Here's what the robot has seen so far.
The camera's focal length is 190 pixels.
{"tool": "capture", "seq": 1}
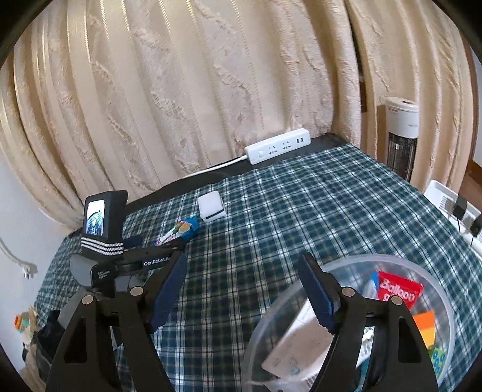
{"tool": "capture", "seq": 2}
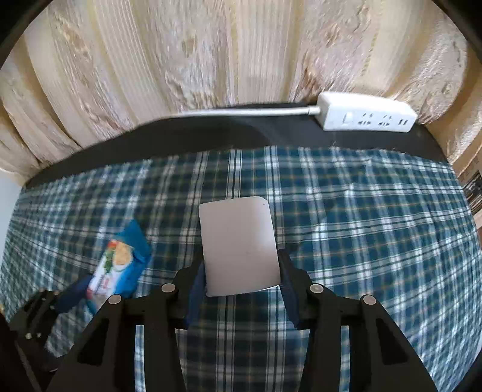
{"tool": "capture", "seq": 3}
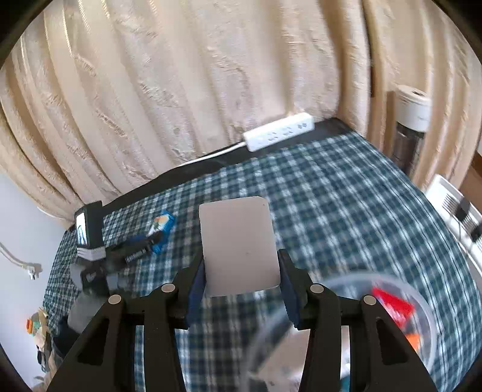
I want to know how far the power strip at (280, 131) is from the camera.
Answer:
Around 432 mm
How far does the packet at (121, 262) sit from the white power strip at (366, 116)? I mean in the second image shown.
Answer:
Around 324 mm
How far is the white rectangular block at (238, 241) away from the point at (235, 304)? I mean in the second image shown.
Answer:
Around 61 mm
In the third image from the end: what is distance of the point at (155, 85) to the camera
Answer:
Around 341 mm
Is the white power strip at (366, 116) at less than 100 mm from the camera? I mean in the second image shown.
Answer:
Nope
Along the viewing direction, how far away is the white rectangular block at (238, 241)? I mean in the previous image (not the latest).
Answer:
Around 105 mm
